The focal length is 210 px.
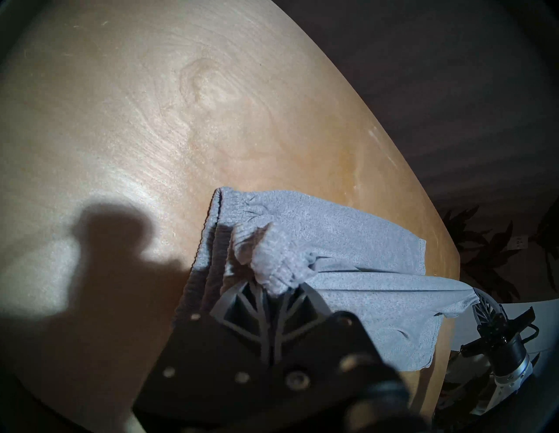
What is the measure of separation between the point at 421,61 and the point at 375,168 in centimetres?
66.8

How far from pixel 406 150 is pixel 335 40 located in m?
0.631

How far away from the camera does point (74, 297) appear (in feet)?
0.305

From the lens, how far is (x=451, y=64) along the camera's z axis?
0.582m

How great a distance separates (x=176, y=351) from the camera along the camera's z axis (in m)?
0.060

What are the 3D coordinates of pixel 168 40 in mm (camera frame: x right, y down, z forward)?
(-86, -137, 138)

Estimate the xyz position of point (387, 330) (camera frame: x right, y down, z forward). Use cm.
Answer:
(13.8, 14.5, 25.3)

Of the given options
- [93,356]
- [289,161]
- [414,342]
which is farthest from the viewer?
[414,342]

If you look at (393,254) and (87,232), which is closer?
(87,232)

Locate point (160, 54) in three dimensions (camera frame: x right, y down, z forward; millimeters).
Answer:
(-88, -121, 135)

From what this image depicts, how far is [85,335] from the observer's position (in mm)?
93

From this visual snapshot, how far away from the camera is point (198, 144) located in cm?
14.9

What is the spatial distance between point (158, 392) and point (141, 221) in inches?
3.98

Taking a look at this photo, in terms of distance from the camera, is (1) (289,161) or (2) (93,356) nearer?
(2) (93,356)

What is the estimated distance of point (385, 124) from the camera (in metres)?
0.925

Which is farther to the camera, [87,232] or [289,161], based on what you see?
[289,161]

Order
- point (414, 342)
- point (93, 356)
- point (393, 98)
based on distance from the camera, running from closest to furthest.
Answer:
point (93, 356) → point (414, 342) → point (393, 98)

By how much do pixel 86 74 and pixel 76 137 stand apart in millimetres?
46

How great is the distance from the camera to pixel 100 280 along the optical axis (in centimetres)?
10.4

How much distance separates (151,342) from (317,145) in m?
0.228

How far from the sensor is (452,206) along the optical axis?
1225mm

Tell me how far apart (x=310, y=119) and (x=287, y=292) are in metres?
0.193

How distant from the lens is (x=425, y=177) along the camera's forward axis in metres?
1.115
